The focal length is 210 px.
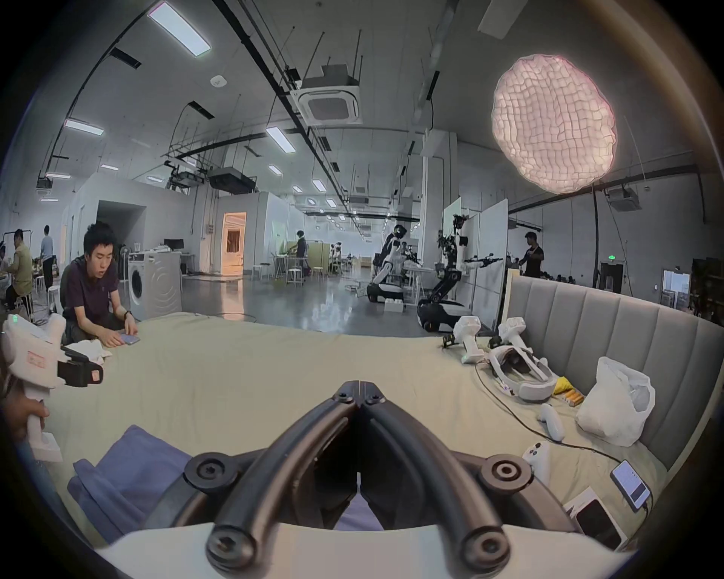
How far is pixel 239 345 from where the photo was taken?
2.447ft

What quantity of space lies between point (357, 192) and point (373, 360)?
781.6 cm

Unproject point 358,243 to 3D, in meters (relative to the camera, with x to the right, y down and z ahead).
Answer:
(-0.130, -1.533, 6.994)

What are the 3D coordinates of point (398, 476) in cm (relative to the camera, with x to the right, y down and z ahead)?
(1.2, 6.3, 5.3)

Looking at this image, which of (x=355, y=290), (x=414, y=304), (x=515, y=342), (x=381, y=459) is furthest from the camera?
(x=355, y=290)

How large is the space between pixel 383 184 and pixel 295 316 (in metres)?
6.201

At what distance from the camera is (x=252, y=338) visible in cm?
83.6

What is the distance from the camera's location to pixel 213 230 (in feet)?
20.115

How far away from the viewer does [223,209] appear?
20.135ft

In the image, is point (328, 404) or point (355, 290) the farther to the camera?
point (355, 290)

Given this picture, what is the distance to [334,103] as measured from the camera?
2394 mm

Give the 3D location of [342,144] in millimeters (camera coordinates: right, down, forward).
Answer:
(-664, -4780, 6009)

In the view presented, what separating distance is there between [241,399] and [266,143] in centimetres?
746.0

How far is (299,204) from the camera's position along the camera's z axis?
7.185m

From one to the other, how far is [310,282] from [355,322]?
11.007 ft

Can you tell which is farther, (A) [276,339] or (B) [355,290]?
(B) [355,290]

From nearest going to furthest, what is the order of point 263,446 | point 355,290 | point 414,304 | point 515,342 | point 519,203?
point 263,446 < point 515,342 < point 414,304 < point 355,290 < point 519,203

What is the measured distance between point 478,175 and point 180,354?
7985 mm

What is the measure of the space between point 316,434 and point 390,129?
7.065 meters

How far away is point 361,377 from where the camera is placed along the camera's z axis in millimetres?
637

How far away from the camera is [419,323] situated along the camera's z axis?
2.896m

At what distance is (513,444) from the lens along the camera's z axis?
0.319m

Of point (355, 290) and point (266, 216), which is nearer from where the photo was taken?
point (355, 290)
